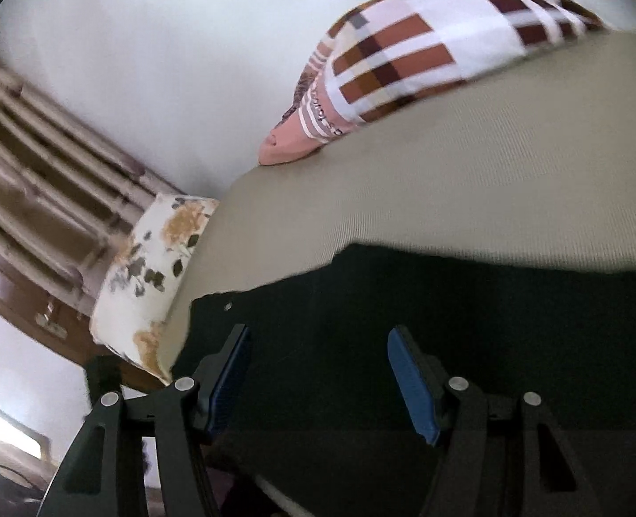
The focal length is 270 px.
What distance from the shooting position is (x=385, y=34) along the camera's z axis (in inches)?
11.41

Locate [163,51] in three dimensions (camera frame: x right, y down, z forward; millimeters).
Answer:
(-440, -589, 510)

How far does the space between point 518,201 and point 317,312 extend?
0.686ft

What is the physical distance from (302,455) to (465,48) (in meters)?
0.49

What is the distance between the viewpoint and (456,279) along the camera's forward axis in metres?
0.18

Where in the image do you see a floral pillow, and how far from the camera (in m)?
(156,269), 0.755 m

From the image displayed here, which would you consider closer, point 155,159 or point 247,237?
point 247,237

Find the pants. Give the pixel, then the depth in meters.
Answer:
(452, 336), 0.165 meters

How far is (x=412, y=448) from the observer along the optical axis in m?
0.14

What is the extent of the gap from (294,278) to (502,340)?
0.23 meters

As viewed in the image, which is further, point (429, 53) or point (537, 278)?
point (429, 53)

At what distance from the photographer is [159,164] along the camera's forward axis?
106.2cm

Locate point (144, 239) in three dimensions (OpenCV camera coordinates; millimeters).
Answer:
(-610, -69, 822)

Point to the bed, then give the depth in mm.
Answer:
(452, 180), 236 mm

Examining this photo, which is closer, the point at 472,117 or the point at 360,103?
the point at 472,117

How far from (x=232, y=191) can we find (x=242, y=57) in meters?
0.41

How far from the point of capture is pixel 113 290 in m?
0.73

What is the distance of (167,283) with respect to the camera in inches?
28.88

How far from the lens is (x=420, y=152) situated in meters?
0.29

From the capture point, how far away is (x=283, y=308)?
302mm
